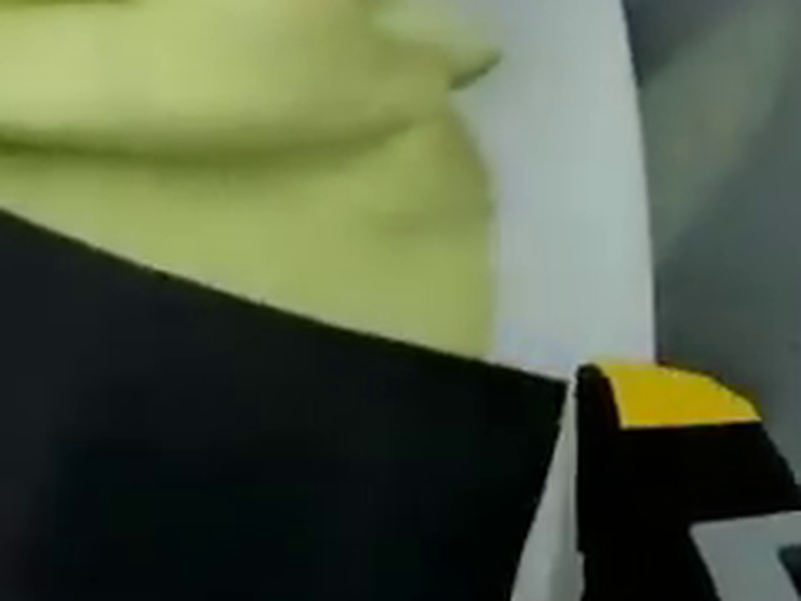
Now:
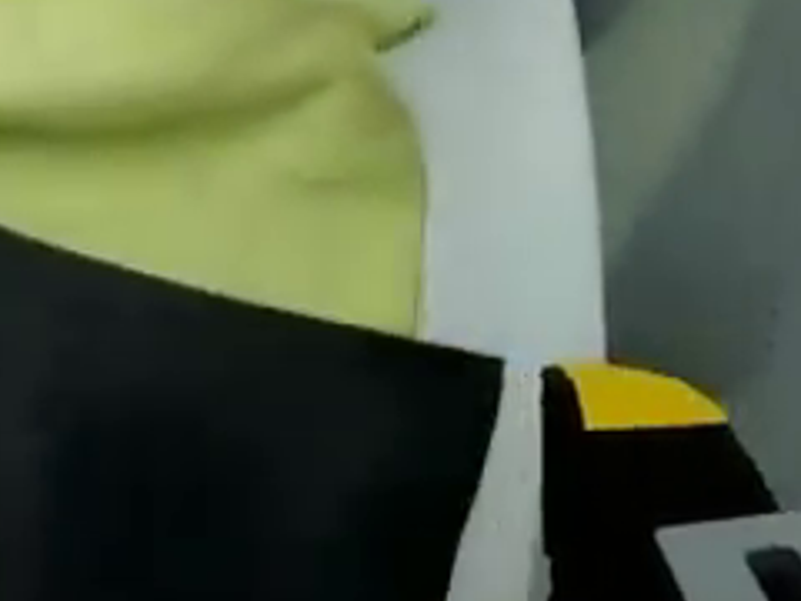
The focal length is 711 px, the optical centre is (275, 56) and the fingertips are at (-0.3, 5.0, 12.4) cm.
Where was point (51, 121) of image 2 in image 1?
[140, 147]
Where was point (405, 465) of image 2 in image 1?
[464, 474]
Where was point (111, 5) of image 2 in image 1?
[200, 33]
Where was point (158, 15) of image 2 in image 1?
[244, 46]
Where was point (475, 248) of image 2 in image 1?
[541, 286]
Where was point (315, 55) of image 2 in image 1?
[395, 94]
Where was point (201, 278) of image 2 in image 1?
[288, 302]
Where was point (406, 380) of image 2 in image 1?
[465, 395]
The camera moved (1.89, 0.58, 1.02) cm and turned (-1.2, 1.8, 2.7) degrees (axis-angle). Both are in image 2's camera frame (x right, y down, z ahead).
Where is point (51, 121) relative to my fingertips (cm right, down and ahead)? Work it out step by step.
Same point in image 1: (140, 147)
Lens distortion: too large to triangulate
Depth ≈ 19.2 cm
Right of the camera ≈ -6.3 cm
Down from the camera ≈ 1.8 cm
From the fingertips = (right, down, depth) − fingertips = (-6.3, 1.8, 19.2) − (-0.3, 5.0, 12.4) = (-6.0, -3.2, 6.8) cm
Is that point where the fingertips would close? no
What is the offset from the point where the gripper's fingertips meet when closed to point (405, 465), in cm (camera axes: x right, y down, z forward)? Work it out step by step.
Same point in image 1: (464, 474)
Lens distortion: too large to triangulate
Depth ≈ 14.0 cm
Right of the camera ≈ 3.0 cm
Down from the camera ≈ 9.3 cm
From the fingertips = (right, down, depth) − fingertips = (3.0, 9.3, 14.0) − (-0.3, 5.0, 12.4) = (3.3, 4.3, 1.6) cm
Is that point where the fingertips would close? no
